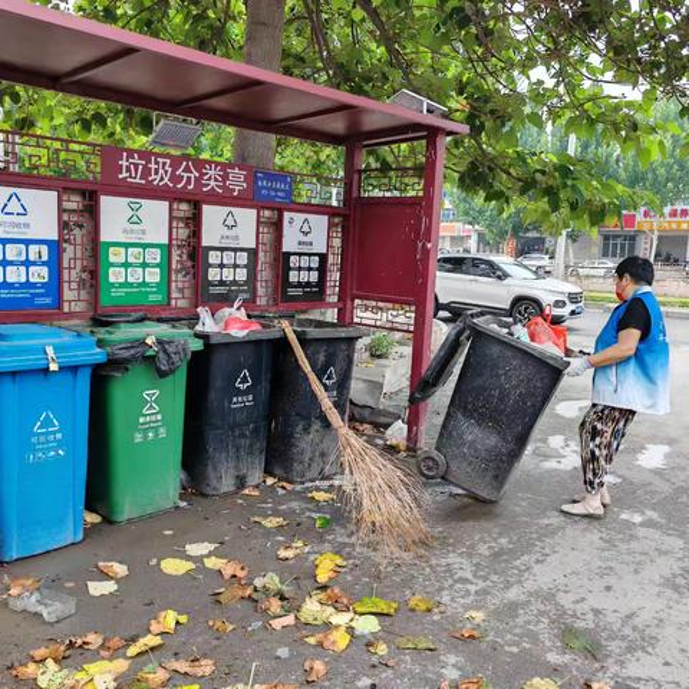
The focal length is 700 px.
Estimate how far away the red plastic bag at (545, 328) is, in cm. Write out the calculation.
Endpoints: (534, 316), (563, 355)
Actual size ≈ 30.6 cm
Apparent size = √((563 - 534)² + (355 - 316)²) = 49 px
Distance from the camera = focal length × actual size / apparent size = 700 × 30.6 / 49 = 437.1 cm
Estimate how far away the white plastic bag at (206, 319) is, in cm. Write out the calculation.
Endpoints: (206, 306), (206, 332)
Actual size ≈ 16.2 cm
Apparent size = 332 - 306 = 26 px
Distance from the camera = focal length × actual size / apparent size = 700 × 16.2 / 26 = 436.2 cm
